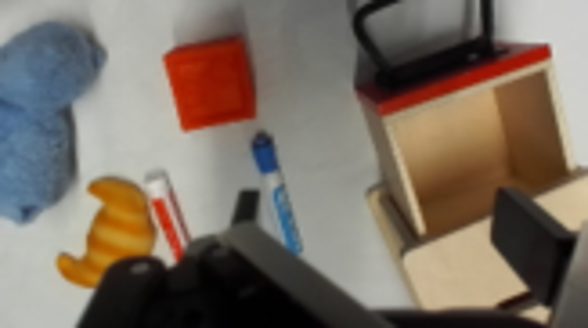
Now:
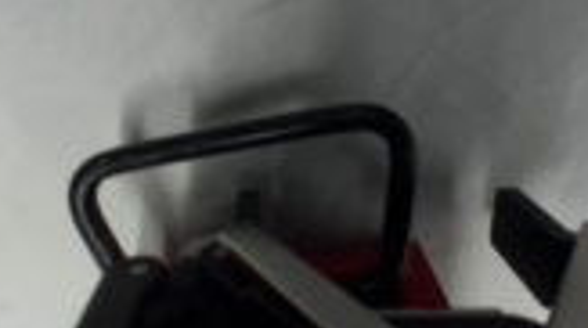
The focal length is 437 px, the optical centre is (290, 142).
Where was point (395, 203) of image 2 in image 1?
[479, 16]
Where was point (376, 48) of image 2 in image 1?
out of view
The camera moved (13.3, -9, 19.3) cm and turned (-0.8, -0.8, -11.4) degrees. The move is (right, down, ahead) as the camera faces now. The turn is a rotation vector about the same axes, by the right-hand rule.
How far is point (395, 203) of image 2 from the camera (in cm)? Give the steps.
In image 1: (479, 16)
Lens distortion: small
Corrected for the turn = (479, 16) rotated by (0.8, 0.8, 11.4) degrees = (509, 49)
Disparity in y = 49 − 203 = -154 px
Pixels from centre = 49 − 142 = -93 px
Depth = (focal length × move down − pixels from centre × move ahead) ÷ disparity = (437 × (-9) − (-93) × 19.3) ÷ (-154) = (-3933 − (-1794.9)) ÷ (-154) = -2138.1 ÷ (-154) = 13.9 cm
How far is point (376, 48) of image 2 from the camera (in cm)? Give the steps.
In image 1: out of view, so can't triangulate
Depth by eye ≈ 14.9 cm
